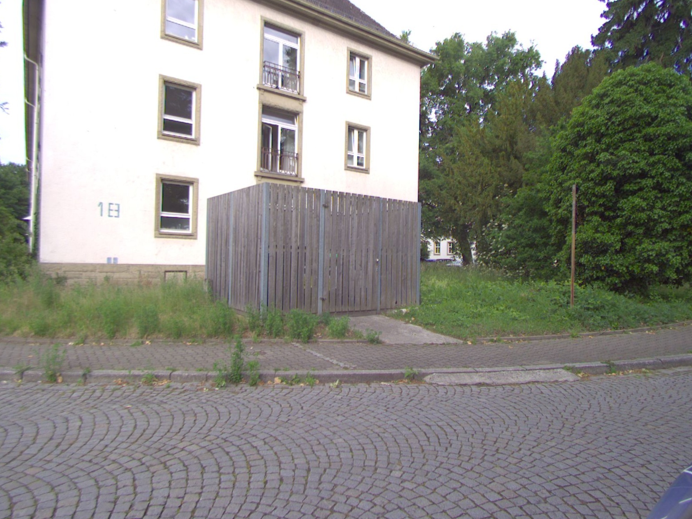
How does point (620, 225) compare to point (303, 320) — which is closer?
point (303, 320)

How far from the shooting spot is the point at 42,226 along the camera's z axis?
13968 millimetres

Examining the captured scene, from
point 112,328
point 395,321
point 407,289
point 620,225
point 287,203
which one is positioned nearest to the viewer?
point 112,328

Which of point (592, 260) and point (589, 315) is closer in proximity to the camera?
point (589, 315)

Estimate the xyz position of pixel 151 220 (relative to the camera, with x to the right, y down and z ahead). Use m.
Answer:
(-7.03, -1.37, 15.91)

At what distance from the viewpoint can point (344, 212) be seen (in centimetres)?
918

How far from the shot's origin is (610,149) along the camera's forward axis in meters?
12.5

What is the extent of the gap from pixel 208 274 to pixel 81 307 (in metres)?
3.22

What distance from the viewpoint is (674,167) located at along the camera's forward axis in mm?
11712

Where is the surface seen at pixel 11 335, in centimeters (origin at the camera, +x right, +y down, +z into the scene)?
(-564, 123, 743)

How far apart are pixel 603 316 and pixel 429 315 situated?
3877 mm

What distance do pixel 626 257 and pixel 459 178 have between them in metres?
12.1

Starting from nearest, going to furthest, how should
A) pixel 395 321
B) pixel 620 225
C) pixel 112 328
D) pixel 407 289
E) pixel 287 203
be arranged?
pixel 112 328, pixel 287 203, pixel 395 321, pixel 407 289, pixel 620 225

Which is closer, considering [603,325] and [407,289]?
[603,325]

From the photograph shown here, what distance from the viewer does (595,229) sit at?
12.5 metres

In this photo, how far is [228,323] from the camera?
7731 mm

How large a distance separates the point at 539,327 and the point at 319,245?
446cm

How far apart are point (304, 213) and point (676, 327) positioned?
8589 mm

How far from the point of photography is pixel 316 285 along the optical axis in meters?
8.84

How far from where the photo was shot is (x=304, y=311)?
866 centimetres

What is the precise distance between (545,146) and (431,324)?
11.5 m

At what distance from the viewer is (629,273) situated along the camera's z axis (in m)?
12.4

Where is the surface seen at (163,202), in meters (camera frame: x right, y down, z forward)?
(-7.96, -2.40, 19.20)
